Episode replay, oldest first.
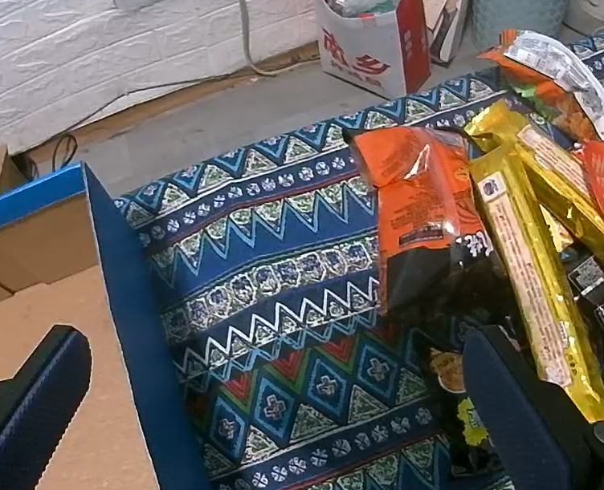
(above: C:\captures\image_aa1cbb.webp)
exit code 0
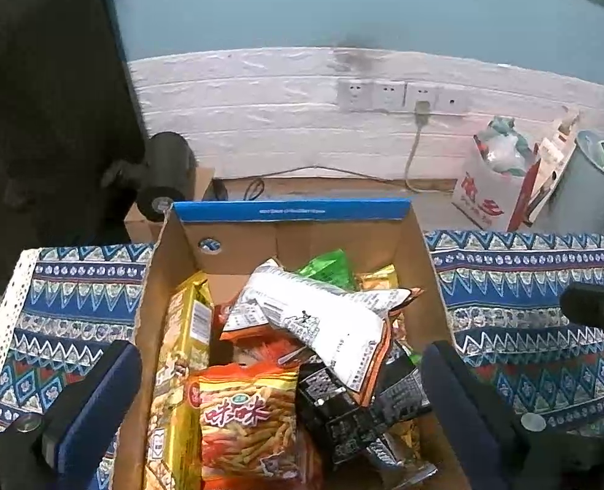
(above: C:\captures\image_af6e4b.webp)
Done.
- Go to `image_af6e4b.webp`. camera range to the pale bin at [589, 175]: 793 millimetres
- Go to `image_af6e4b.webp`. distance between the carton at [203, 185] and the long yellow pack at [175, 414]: 780 millimetres
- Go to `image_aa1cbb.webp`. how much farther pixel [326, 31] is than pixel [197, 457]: 535 millimetres
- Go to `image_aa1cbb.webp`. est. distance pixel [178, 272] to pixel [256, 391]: 114 millimetres
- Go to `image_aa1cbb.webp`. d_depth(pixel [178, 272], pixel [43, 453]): 287 millimetres
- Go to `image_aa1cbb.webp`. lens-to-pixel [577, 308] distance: 317 millimetres
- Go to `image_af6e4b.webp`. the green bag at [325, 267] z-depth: 344 millimetres
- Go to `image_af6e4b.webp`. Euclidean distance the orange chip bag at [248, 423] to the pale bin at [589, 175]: 1048 millimetres
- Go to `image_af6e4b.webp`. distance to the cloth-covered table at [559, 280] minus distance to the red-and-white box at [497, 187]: -393 millimetres
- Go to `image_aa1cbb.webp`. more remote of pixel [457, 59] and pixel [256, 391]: Pixel [457, 59]
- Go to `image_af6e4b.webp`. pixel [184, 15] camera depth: 697 millimetres
